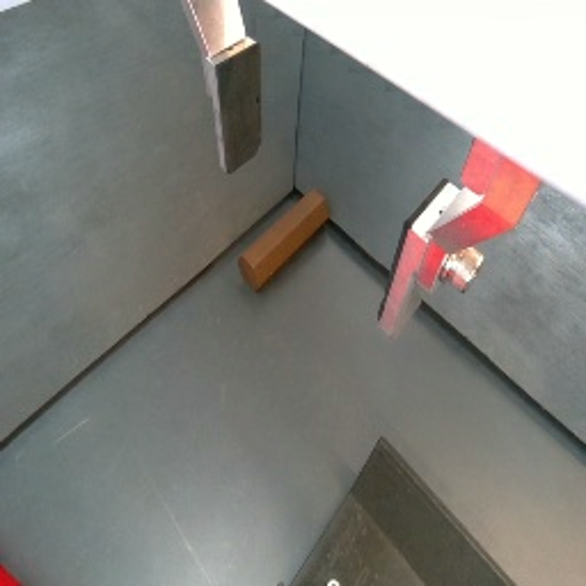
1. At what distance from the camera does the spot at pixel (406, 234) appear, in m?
About 0.105 meters
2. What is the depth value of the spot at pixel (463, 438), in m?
About 0.286 meters
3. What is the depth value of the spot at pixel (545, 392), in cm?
About 28.6 centimeters
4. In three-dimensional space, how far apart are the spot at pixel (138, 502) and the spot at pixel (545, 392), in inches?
About 12.8 inches
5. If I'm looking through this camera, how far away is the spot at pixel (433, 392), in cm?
About 30.5 centimeters
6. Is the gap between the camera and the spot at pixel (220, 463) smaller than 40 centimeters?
Yes
